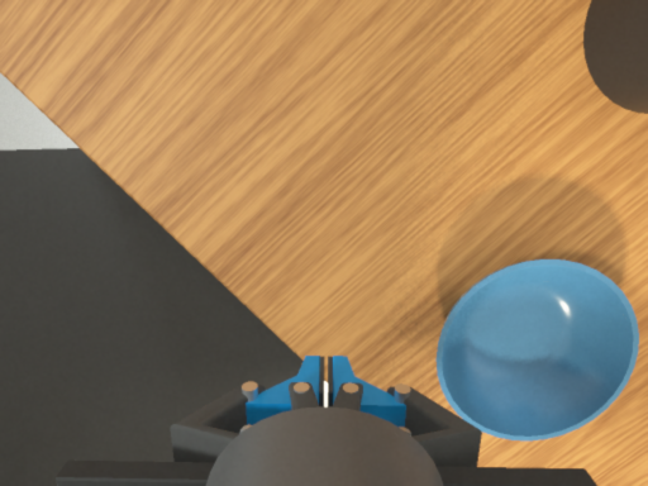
(1) Estimate how far from the lens the bowl at pixel (x=537, y=349) is. In centimeters, please. Round it.
Solution: 25cm.
(2) Estimate how far from the lens the spot at (x=491, y=65) is. In centimeters, please. Round it.
Solution: 21cm.
(3) Estimate how far from the lens the spot at (x=534, y=367) is. In centimeters, please. Round it.
Solution: 25cm.
(4) Estimate how far from the lens the spot at (x=566, y=210) is. In centimeters, please. Round it.
Solution: 23cm.
(5) Estimate how far from the lens the spot at (x=241, y=320) is. In centimeters, please. Round it.
Solution: 80cm.
(6) Estimate how far from the lens the spot at (x=333, y=61) is. In centimeters, please. Round it.
Solution: 21cm.
(7) is the camera less than 38cm away from the spot at (x=622, y=17)
Solution: Yes.
